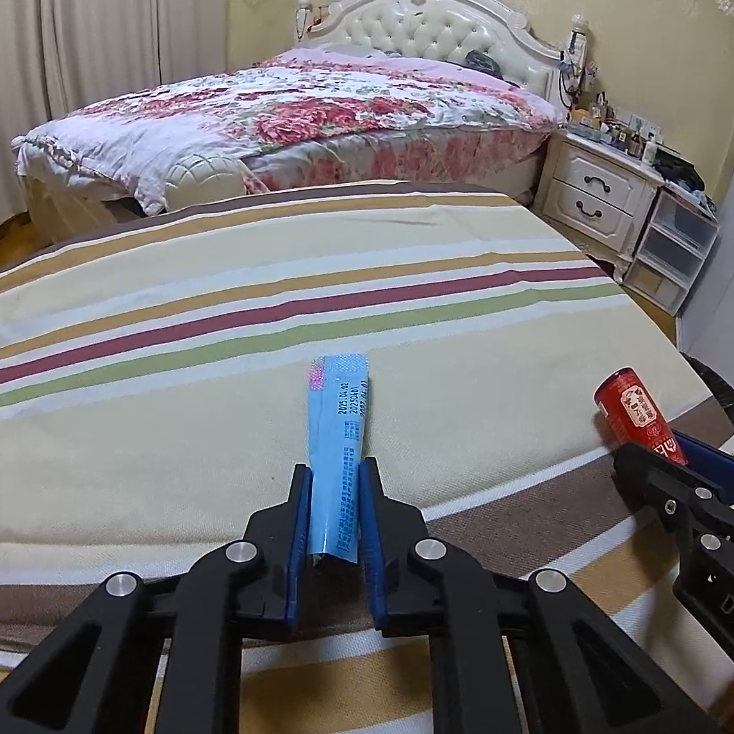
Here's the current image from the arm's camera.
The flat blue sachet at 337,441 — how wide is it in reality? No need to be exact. 17 mm.
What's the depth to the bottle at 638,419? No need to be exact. 121 mm.
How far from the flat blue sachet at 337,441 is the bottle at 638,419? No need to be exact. 120 mm.
